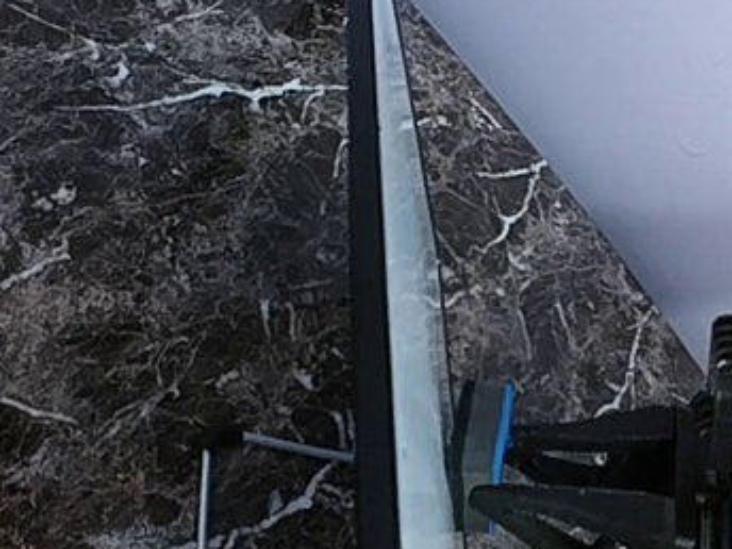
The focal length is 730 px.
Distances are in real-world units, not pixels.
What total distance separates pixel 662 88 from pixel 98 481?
61.3 centimetres

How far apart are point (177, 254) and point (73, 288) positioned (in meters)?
0.066

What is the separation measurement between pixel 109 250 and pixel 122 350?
2.26 inches

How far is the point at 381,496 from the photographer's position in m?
0.097

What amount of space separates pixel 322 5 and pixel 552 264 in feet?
0.977

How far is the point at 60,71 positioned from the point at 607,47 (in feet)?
1.707

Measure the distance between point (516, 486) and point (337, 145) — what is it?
30.8cm

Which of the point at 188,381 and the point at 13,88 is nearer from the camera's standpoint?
the point at 188,381

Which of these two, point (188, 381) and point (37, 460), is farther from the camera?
point (188, 381)

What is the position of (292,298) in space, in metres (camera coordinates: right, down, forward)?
(-0.043, 0.014, 0.422)

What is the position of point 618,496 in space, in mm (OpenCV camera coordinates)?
(96, 85, 259)

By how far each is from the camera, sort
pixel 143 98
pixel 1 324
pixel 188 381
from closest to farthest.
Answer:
pixel 1 324 < pixel 188 381 < pixel 143 98

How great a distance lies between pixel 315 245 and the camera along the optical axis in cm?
45.3

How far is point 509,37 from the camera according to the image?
0.741m

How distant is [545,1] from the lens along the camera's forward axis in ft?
2.296

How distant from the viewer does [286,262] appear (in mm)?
434

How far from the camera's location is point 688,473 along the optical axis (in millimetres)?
261

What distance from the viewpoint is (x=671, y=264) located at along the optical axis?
2.386 feet

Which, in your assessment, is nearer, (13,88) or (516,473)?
(516,473)

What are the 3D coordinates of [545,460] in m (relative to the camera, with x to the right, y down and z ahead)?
(0.078, 0.081, 0.304)

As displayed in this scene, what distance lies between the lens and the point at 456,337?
48.5 cm

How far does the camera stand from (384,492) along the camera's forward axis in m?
0.097

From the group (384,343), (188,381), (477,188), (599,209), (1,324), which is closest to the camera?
(384,343)
